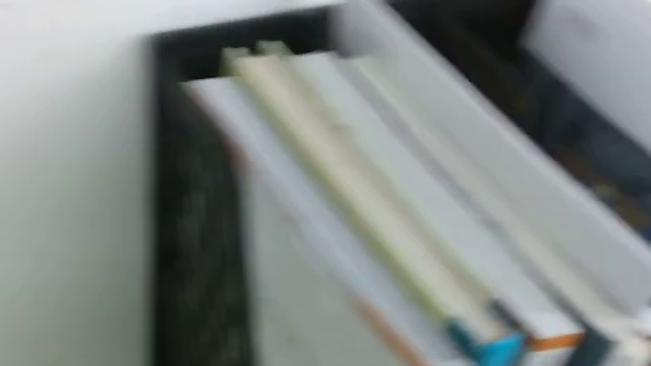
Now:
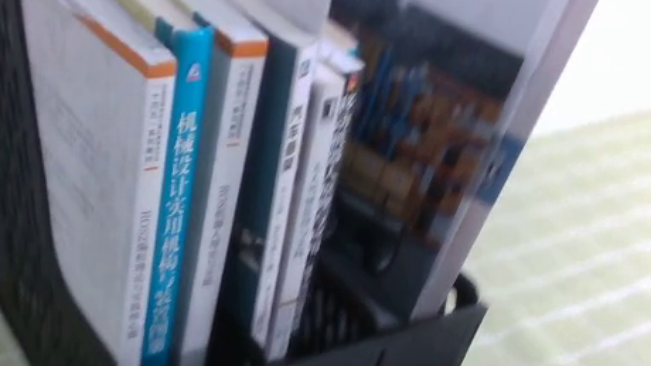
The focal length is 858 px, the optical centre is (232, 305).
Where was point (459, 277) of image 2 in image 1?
out of view
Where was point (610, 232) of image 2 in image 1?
out of view
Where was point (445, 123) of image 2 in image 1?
out of view
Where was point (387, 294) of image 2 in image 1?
out of view
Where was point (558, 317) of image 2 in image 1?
out of view
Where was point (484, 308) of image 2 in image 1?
out of view
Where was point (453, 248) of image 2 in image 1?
out of view
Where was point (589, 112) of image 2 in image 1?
out of view
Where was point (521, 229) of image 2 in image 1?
out of view
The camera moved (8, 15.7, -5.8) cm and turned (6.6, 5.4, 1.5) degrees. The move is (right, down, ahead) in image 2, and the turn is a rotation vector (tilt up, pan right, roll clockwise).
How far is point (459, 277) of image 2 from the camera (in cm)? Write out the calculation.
Match in image 1: out of view, so can't triangulate
Estimated depth ≈ 56.6 cm
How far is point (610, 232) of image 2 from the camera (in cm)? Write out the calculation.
Match in image 1: out of view, so can't triangulate
Estimated depth ≈ 83.0 cm
